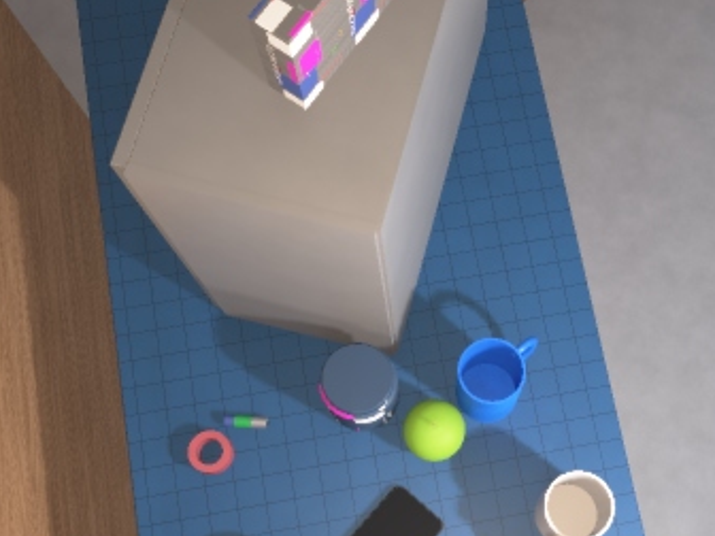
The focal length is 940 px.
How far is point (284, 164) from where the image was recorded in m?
0.821

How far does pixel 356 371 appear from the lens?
1060 millimetres

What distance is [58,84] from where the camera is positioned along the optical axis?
168.1 centimetres

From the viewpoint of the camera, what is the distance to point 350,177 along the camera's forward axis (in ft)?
2.666

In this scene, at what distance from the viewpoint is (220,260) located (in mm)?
983
